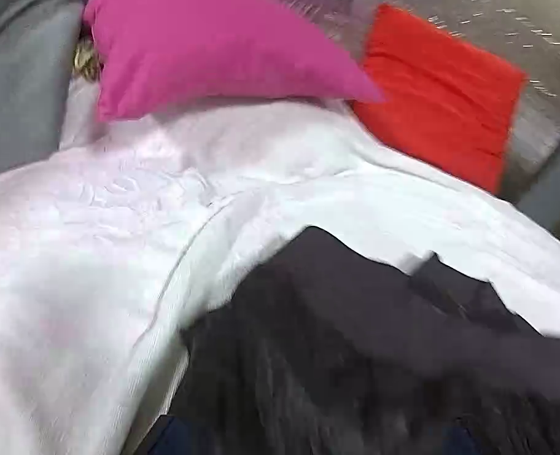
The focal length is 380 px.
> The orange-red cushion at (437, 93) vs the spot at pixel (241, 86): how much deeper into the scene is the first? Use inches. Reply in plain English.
Close to 13.2 inches.
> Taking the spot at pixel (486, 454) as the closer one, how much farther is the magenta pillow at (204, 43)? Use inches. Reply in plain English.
Roughly 11.1 inches farther from the camera.
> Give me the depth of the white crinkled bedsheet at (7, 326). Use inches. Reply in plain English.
It's roughly 9.6 inches from the lens.
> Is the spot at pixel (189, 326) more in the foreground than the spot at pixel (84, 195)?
Yes
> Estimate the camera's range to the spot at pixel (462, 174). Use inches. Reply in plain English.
Roughly 27.9 inches.
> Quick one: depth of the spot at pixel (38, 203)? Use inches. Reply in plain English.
Roughly 14.3 inches from the viewpoint.
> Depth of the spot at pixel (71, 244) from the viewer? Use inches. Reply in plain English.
Its depth is about 13.0 inches.
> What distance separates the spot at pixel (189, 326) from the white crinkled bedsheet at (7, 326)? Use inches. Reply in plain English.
Looks like 6.3 inches.
